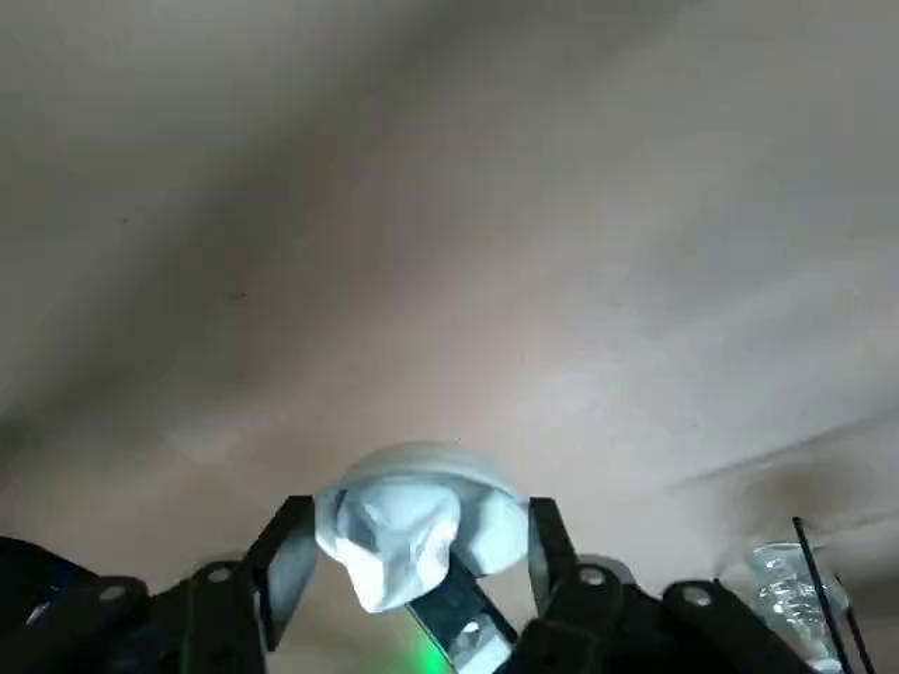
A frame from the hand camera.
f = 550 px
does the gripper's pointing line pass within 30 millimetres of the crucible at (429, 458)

Yes.

